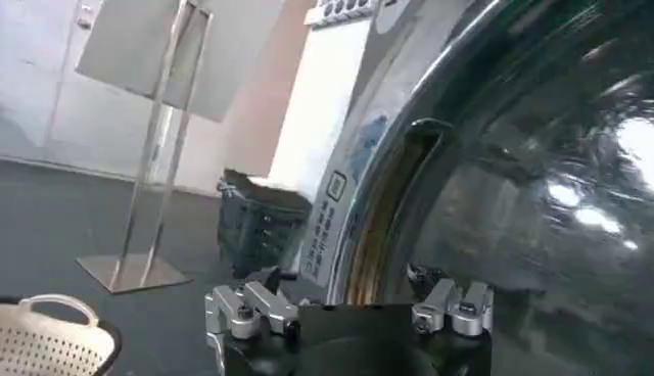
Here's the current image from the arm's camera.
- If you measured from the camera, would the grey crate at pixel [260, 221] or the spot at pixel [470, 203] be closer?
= spot at pixel [470, 203]
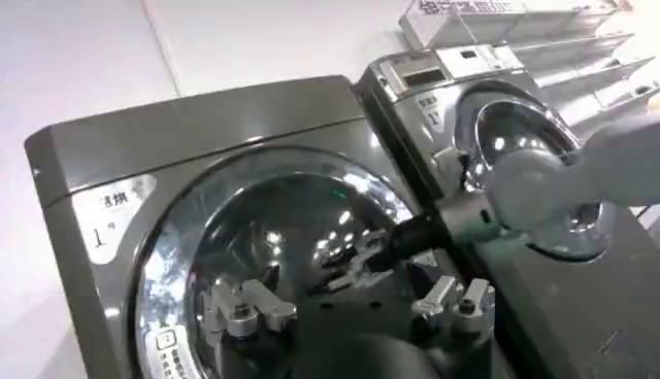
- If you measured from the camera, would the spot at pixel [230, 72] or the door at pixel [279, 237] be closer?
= door at pixel [279, 237]
